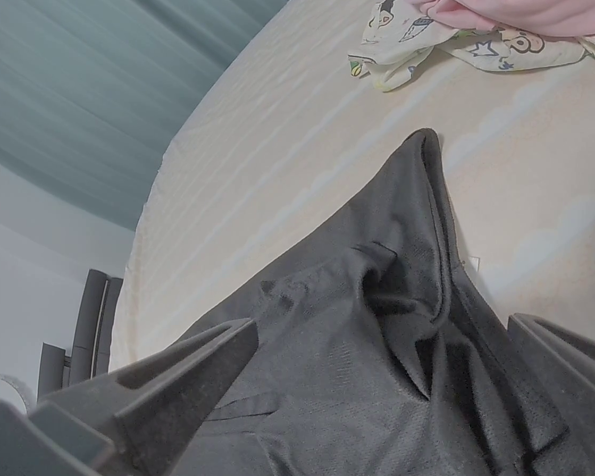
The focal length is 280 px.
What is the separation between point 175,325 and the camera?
0.436 metres

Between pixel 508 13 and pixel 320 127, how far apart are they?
21.6cm

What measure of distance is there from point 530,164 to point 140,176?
232.0 cm

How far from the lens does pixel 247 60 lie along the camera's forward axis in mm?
824

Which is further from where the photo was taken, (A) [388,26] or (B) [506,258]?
(A) [388,26]

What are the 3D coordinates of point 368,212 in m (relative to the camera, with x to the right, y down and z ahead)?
(0.047, -0.017, 0.182)

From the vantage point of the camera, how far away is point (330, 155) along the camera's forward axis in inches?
10.10

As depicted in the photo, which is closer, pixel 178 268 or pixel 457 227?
pixel 457 227

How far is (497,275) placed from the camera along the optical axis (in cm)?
11.5

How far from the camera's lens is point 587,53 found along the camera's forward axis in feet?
0.274

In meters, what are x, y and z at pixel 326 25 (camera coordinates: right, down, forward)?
(0.032, -0.377, 0.410)

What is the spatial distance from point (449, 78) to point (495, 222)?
126 millimetres

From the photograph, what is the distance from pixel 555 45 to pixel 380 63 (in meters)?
0.132

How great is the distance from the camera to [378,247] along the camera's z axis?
0.527 ft

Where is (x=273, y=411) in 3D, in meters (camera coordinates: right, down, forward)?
(-0.022, 0.121, 0.187)

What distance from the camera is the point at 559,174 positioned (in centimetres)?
9.7

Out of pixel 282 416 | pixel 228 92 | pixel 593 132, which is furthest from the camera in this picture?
pixel 228 92

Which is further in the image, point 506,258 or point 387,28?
point 387,28

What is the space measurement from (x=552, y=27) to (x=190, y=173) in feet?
2.497

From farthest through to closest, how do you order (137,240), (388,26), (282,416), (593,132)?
(137,240) > (388,26) > (282,416) > (593,132)

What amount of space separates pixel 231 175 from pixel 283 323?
30.3 cm

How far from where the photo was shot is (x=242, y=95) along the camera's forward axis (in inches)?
24.75

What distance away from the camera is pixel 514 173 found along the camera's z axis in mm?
117
